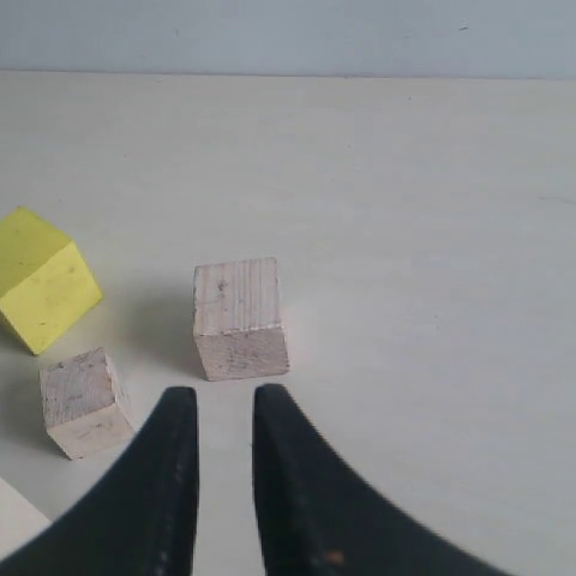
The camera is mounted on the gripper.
[request] Rejecting the object shown lower in the frame, which of the small tan wooden cube @ column 88, row 420 or the large pale wooden cube @ column 237, row 315 would be chosen?
A: the large pale wooden cube B: the small tan wooden cube
[reply] A
[request] If you stuck a marker halfway between the small tan wooden cube @ column 88, row 420 and the large pale wooden cube @ column 237, row 315, which side of the marker would the large pale wooden cube @ column 237, row 315 be on, right or left?
A: right B: left
[reply] A
[request] Which side of the yellow cube @ column 23, row 264 needs a block so the large pale wooden cube @ column 237, row 315 can't slide sideways into it, left or right, from the camera's view?
A: left B: right
[reply] B
[request] If the robot collected items in top-down order as shown in the photo, which of the small tan wooden cube @ column 88, row 420 or the large pale wooden cube @ column 237, row 315 would be collected earlier?
A: the small tan wooden cube B: the large pale wooden cube
[reply] B
[request] Which edge of the yellow cube @ column 23, row 264, left or right as the camera sees it, should a person grab to hold it at the end farthest from the gripper?
A: left B: right
[reply] A
[request] Which way should the small tan wooden cube @ column 88, row 420 slide to reach the nearer side edge of the photo, left or right?
A: left B: right
[reply] A
